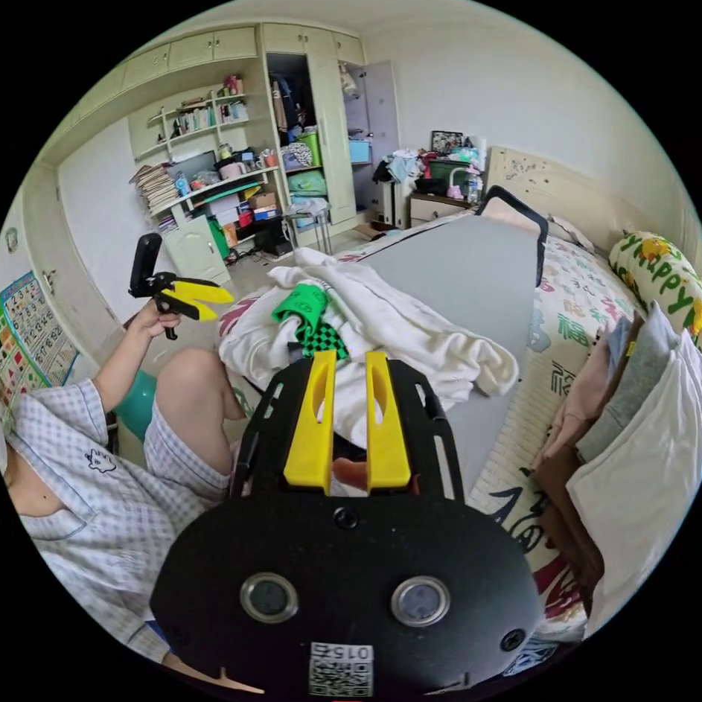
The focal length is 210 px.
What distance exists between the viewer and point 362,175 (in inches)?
84.51

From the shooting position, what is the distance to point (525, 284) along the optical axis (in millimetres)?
413

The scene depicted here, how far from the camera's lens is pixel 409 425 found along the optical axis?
0.074 metres

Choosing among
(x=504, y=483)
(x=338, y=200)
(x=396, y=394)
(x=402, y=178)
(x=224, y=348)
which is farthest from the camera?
(x=338, y=200)

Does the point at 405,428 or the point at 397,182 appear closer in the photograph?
the point at 405,428

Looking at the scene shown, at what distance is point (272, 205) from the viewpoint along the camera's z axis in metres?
1.660

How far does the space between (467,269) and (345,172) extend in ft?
7.337

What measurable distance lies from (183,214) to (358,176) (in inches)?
81.62

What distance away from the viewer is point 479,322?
0.328 m

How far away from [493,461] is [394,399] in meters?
0.192

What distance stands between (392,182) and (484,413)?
2.161 m

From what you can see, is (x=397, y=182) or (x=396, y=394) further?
(x=397, y=182)

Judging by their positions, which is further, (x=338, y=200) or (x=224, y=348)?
(x=338, y=200)

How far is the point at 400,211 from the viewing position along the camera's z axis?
68.40 inches

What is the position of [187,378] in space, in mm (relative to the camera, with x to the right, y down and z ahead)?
(-294, 47, 310)

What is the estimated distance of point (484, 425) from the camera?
20.8cm

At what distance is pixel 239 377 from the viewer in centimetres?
32.3

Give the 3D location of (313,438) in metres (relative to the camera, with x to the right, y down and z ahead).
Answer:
(-0.013, 0.031, 0.070)

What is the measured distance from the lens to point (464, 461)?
0.611 feet

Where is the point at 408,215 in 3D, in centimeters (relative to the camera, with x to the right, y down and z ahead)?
(53.9, -128.1, 171.9)

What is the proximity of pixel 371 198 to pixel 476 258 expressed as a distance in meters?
2.553

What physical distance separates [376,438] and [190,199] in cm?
214.8

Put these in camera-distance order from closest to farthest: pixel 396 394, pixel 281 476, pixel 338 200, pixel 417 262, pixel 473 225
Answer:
pixel 281 476 < pixel 396 394 < pixel 417 262 < pixel 473 225 < pixel 338 200
